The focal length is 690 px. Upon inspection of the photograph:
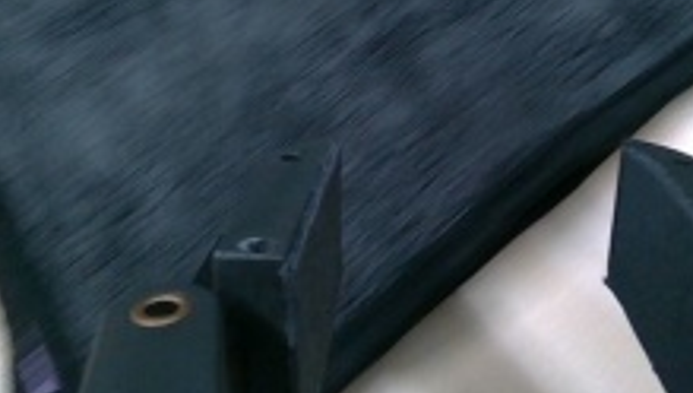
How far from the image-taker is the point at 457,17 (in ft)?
0.568

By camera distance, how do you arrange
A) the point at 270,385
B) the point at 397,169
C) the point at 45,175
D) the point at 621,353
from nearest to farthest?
the point at 270,385 < the point at 621,353 < the point at 397,169 < the point at 45,175

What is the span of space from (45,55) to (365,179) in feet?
0.338

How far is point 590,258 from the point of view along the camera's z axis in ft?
0.470

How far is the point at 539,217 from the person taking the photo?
14.9cm

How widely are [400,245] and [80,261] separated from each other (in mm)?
73

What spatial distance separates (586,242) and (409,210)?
1.52 inches

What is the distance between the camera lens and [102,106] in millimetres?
183

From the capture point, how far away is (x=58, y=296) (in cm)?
16.0

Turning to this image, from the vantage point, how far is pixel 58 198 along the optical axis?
17.3 centimetres

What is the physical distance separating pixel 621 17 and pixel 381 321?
0.095m

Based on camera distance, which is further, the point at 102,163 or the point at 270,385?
the point at 102,163

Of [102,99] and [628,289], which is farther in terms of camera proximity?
[102,99]

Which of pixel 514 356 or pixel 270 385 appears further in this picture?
pixel 514 356

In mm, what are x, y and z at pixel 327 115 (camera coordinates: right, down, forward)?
(-4, -20, 166)

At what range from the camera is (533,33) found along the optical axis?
0.544 ft

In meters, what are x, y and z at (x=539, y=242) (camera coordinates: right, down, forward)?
(0.042, 0.010, 0.147)

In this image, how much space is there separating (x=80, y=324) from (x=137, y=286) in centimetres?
1.4

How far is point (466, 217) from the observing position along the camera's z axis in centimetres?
14.7

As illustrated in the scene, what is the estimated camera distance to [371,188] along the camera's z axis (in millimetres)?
154

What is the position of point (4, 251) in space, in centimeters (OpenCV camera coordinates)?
(-7.9, 1.3, 17.0)

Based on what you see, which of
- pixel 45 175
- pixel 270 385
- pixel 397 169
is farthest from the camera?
pixel 45 175

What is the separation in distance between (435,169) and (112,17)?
10.7 cm
